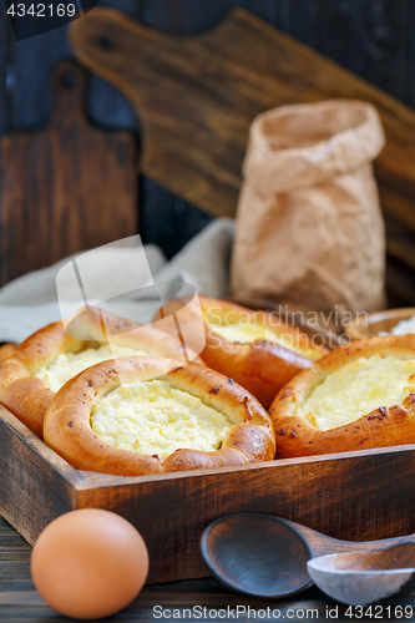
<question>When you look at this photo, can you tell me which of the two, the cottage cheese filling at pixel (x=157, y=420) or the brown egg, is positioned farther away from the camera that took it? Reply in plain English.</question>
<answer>the cottage cheese filling</answer>
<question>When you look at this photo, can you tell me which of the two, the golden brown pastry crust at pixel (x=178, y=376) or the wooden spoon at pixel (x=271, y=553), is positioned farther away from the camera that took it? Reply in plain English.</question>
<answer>the golden brown pastry crust</answer>
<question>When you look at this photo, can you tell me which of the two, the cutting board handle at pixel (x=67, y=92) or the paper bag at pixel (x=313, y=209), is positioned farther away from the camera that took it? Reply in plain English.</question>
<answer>the cutting board handle</answer>
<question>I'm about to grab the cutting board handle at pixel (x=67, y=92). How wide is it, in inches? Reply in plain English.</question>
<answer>Looks like 1.2 inches.</answer>
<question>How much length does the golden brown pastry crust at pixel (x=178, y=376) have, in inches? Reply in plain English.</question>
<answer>I make the golden brown pastry crust at pixel (x=178, y=376) about 4.4 inches.</answer>
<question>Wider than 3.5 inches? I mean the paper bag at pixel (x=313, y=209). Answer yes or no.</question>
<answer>yes</answer>
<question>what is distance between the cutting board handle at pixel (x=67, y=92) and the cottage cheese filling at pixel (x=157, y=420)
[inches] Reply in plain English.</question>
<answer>Straight line: 23.4 inches.</answer>
